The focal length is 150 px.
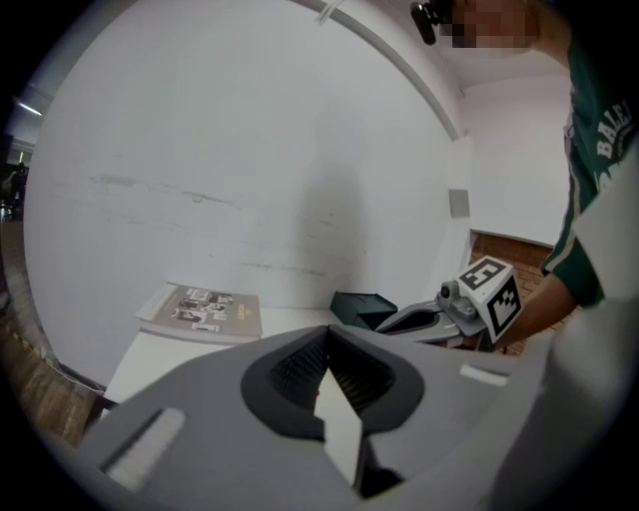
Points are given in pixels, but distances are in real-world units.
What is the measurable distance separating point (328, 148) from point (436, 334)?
0.547m

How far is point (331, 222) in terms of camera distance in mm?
501

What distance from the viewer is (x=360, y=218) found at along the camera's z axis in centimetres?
55.2

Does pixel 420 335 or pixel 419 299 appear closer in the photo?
pixel 420 335

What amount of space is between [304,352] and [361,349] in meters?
0.030

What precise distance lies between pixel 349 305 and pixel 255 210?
1.378 ft

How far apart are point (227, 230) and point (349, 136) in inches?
20.35

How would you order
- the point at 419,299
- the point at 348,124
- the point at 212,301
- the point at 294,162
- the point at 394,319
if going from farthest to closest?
the point at 419,299
the point at 348,124
the point at 294,162
the point at 212,301
the point at 394,319

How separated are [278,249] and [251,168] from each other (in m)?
0.243

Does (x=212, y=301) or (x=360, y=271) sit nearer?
(x=212, y=301)

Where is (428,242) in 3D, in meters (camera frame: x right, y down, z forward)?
(0.677, -0.077, 0.832)

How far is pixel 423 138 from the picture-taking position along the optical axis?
2.132 ft

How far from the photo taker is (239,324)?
0.290 metres

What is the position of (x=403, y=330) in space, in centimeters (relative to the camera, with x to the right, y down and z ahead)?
(10.5, 9.8, 16.5)

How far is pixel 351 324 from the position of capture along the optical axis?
45.6 cm

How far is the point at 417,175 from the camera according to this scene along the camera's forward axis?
0.669 metres

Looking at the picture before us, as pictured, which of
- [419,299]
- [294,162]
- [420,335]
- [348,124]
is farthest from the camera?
[419,299]

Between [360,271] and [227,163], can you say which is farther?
[360,271]

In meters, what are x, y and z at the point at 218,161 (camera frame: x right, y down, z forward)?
(-0.272, -0.246, 0.314)

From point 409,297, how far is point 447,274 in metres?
0.403

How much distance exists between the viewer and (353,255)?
1.881ft

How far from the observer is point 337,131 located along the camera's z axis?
17.12 inches

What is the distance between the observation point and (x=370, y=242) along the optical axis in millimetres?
599
